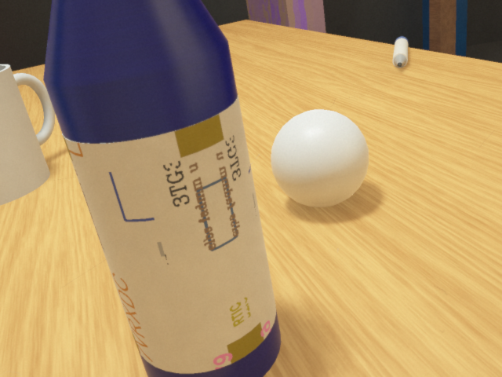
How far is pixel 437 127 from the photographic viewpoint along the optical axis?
0.37m

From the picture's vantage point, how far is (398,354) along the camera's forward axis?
18.3 cm

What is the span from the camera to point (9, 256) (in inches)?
11.86

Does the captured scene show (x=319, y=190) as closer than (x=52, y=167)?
Yes

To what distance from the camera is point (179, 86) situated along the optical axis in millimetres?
131

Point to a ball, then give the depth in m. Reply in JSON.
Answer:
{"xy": [319, 158], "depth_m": 0.258}

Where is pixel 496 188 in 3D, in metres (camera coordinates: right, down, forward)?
(0.140, 0.000, 0.279)

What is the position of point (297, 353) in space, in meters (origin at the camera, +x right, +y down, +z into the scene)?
(0.018, 0.065, 0.191)

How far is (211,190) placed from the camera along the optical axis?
0.480 ft

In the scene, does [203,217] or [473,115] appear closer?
[203,217]

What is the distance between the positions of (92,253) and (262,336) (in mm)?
147

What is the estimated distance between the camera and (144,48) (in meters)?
0.13

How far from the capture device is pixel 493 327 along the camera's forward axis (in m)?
0.19

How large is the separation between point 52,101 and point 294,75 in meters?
0.48

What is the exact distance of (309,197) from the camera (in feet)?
0.89

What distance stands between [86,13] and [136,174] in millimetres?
44

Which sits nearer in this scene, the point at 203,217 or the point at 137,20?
the point at 137,20

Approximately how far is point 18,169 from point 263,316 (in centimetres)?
28.2
